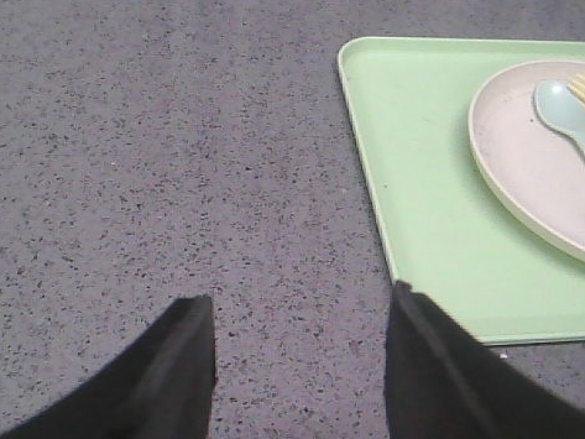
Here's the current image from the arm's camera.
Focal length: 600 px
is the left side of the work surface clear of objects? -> Yes, apart from the gripper finger it's just bare speckled surface.
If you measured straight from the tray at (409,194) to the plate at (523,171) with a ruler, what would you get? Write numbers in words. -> three inches
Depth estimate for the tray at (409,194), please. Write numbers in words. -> fifteen inches
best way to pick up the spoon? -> Grip it gently by the handle.
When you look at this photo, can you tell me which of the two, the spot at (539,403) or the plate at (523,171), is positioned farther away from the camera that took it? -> the plate at (523,171)
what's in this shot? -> A speckled grey surface with a light green tray on the right holding a pale pink plate with a light blue spoon and part of a yellow utensil, and two dark gripper fingers at the bottom.
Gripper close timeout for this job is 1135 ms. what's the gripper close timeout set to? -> 1135 ms
